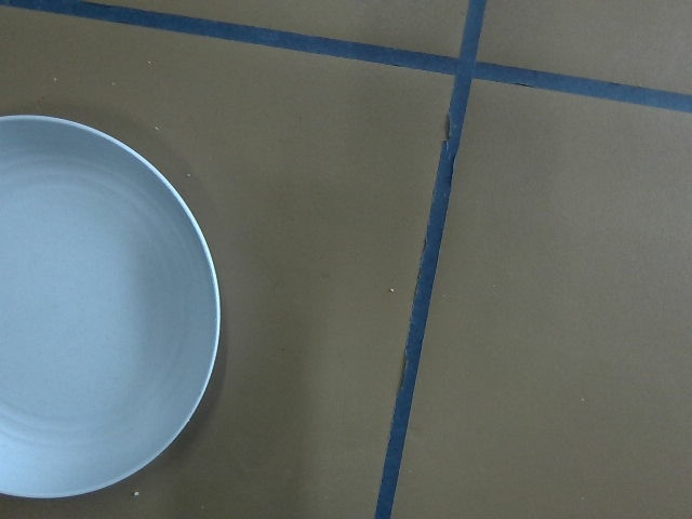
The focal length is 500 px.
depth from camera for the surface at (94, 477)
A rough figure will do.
It's about 31 centimeters away.
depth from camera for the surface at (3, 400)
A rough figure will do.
It's about 32 centimeters away.
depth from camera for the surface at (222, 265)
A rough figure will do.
It's about 32 centimeters away.
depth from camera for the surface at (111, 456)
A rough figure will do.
It's about 31 centimeters away.
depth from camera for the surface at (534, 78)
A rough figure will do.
It's about 30 centimeters away.
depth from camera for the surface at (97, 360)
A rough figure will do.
It's about 32 centimeters away.
